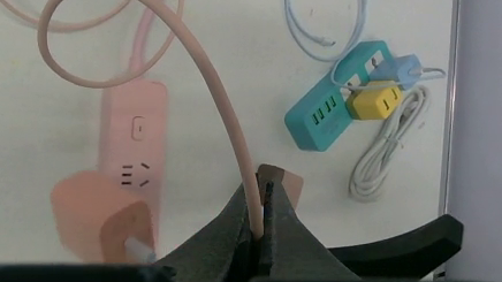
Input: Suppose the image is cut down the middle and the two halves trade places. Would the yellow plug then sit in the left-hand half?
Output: Yes.
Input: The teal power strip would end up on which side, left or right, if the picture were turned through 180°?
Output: Left.
